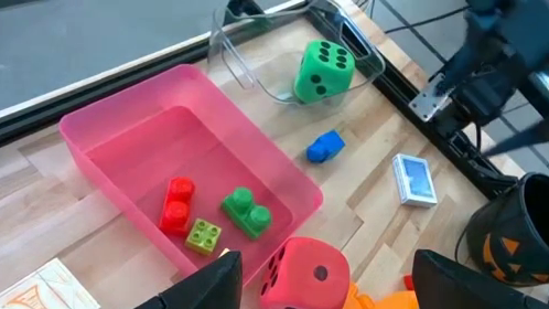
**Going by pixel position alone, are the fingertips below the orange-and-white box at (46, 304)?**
no

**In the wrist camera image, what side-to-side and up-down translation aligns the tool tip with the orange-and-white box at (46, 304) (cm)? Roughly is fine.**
24 to the left, 14 down

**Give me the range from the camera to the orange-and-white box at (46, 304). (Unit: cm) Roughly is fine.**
33

